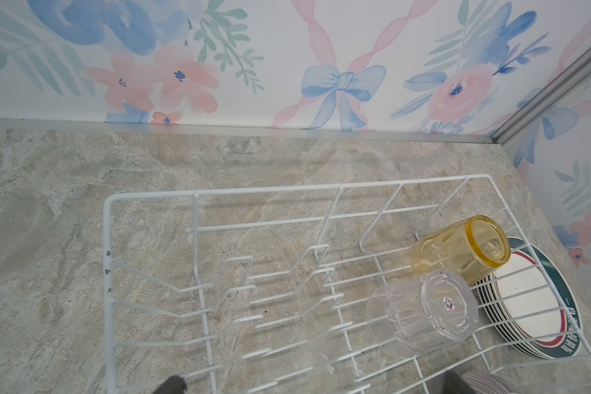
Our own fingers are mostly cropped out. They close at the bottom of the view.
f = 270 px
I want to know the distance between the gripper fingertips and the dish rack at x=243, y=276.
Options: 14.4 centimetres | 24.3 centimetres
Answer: 24.3 centimetres
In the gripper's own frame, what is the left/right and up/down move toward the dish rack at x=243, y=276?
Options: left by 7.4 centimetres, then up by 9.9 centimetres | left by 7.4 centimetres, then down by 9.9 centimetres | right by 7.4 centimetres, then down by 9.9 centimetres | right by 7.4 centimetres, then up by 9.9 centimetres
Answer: left by 7.4 centimetres, then down by 9.9 centimetres
